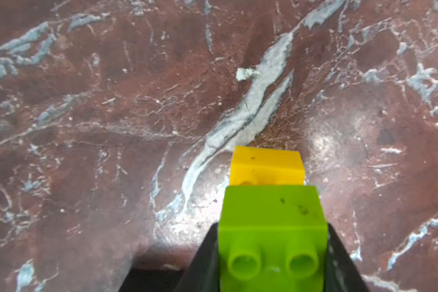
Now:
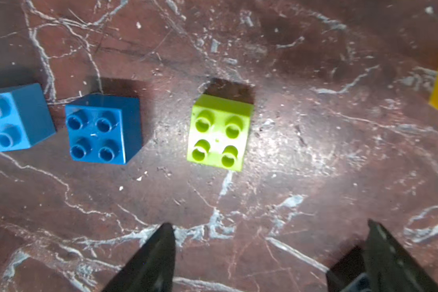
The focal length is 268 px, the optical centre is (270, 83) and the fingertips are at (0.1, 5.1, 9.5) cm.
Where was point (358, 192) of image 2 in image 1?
[73, 216]
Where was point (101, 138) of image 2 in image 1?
out of view
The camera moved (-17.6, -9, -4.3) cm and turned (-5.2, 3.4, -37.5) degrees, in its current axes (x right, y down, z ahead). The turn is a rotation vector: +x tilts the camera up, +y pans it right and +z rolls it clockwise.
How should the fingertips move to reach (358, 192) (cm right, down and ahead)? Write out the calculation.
Match in image 1: (73, 216)
Lens distortion: small
Without the rotation = (73, 216) rotated by (5.2, -3.4, 37.5) degrees = (17, 40)
Disparity in x = 17 - 358 = -341 px
Pixels from centre = 17 - 270 = -253 px
Depth = (focal length × move right - pixels from centre × move ahead) / disparity = (268 × (-17.6) - (-253) × (-4.3)) / (-341) = (-4716.8 - 1087.9) / (-341) = -5804.7 / (-341) = 17.0 cm
Right of the camera ≈ 5.6 cm
Down from the camera ≈ 6.5 cm
From the fingertips = (right, down, depth) - fingertips = (5.6, 6.5, 17.0) - (0.1, 5.1, 9.5) = (5.5, 1.4, 7.5) cm
Between the fingers? no
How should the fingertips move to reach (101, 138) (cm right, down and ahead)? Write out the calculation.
Match in image 1: out of view, so can't triangulate
Depth by eye ≈ 15.0 cm
Right of the camera ≈ -9.5 cm
Down from the camera ≈ 2.9 cm
From the fingertips = (right, down, depth) - fingertips = (-9.5, 2.9, 15.0) - (0.1, 5.1, 9.5) = (-9.6, -2.2, 5.5) cm
Between the fingers? no
